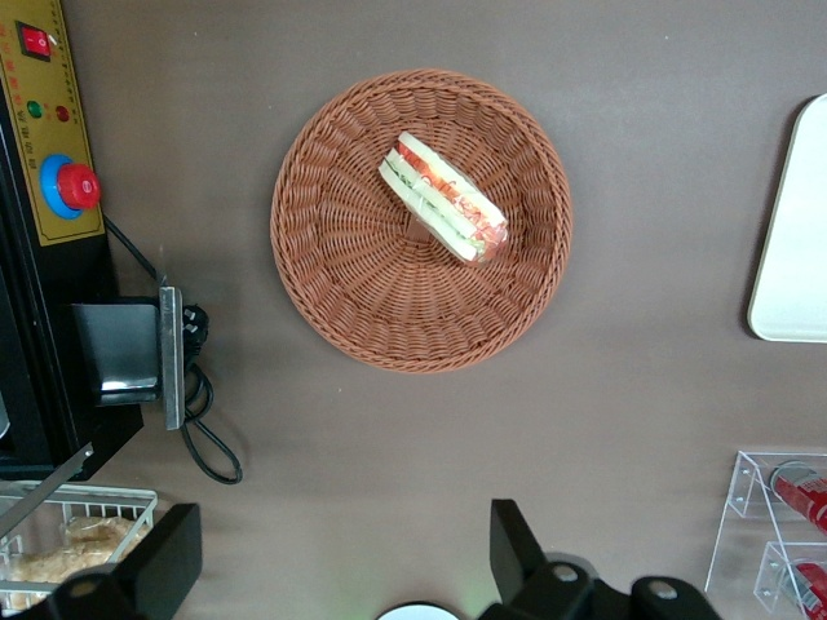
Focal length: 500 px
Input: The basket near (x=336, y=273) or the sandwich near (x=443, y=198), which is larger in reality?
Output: The basket.
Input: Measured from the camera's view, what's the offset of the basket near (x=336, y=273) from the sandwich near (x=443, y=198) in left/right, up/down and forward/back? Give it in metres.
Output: Left 0.110 m, then down 0.057 m, then forward 0.099 m.
